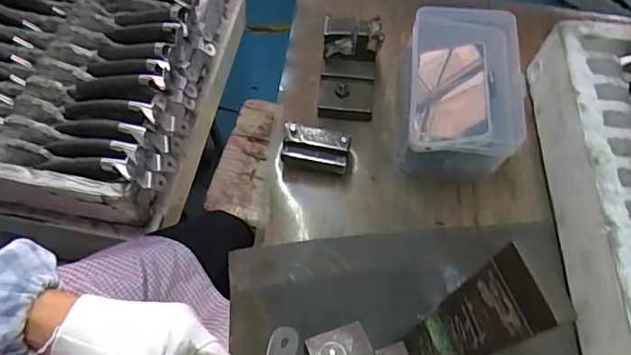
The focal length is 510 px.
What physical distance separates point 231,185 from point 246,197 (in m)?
0.039

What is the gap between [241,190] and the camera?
1.009 metres

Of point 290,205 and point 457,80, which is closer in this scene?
point 290,205

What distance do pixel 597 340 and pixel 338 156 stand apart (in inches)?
11.51

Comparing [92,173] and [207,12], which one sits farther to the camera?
[207,12]

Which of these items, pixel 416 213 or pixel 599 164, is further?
pixel 416 213

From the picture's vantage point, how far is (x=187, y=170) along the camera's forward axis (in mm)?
865

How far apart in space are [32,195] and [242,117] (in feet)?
1.690

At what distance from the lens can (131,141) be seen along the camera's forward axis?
626mm

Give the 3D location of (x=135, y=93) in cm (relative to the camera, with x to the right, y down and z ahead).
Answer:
(-23.8, -11.1, 68.0)

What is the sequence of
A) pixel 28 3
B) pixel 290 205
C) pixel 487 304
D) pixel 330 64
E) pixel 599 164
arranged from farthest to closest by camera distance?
pixel 28 3, pixel 330 64, pixel 290 205, pixel 599 164, pixel 487 304

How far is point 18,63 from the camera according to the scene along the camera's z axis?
0.743 m

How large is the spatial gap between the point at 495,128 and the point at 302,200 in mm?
215

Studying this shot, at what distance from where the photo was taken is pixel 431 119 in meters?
0.712

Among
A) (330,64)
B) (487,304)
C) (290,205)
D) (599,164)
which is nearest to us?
(487,304)

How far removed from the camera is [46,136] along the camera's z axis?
67.4cm

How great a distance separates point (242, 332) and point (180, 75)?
361 mm

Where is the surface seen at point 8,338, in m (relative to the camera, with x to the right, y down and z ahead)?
(-0.188, 0.099, 0.314)

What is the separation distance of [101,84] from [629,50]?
2.192 feet

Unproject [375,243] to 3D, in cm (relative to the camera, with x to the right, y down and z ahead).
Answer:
(6.2, 6.8, 53.0)

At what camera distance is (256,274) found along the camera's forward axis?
20.05 inches

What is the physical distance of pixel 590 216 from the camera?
476mm

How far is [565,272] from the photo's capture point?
50.3cm
